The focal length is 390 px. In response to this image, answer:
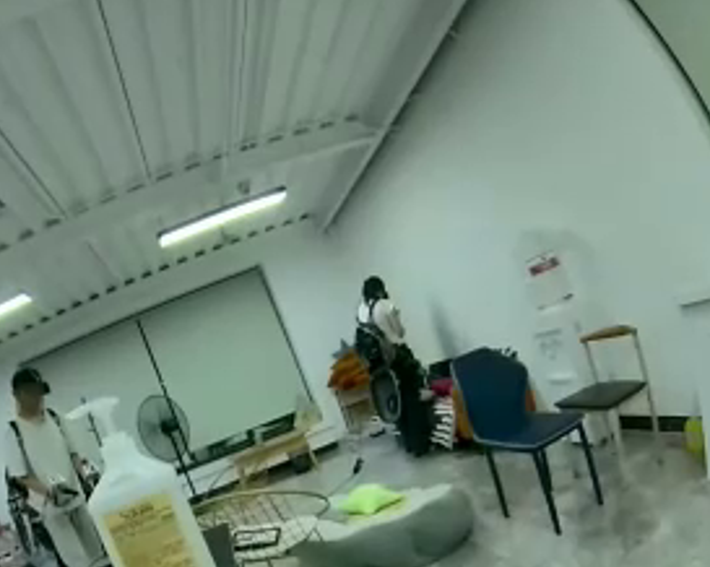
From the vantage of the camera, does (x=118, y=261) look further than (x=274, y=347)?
No

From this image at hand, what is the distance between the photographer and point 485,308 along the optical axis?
139.63 inches

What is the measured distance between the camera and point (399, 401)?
3.446 meters

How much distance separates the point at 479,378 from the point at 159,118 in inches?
101.43

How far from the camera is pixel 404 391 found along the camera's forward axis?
350.2 centimetres

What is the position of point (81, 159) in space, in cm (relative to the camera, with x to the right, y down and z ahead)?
(-179.1, -101.2, 242.2)

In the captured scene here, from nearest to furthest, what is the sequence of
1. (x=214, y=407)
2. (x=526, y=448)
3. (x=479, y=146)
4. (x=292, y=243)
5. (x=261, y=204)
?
(x=526, y=448) → (x=479, y=146) → (x=261, y=204) → (x=214, y=407) → (x=292, y=243)

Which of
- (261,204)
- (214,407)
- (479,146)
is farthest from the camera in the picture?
(214,407)

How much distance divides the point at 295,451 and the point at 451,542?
2.758 meters

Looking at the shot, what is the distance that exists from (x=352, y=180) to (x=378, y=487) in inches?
130.94

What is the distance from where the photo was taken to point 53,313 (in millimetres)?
4038

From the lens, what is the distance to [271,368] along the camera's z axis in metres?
4.888

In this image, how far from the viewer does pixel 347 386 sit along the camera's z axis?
478.3cm

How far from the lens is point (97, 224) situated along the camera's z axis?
2917 mm

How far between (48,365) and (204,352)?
2.075 meters

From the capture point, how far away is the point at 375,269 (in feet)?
16.393

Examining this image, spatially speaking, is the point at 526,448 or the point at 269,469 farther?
the point at 269,469

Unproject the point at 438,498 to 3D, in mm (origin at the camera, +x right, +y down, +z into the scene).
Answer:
(458, 977, 1776)

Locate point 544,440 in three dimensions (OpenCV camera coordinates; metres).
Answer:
(0.875, 0.622, 1.707)

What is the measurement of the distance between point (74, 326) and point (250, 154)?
306.4 cm

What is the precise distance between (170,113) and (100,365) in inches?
127.57

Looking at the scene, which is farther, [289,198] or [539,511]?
[289,198]

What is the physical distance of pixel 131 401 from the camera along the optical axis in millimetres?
4114
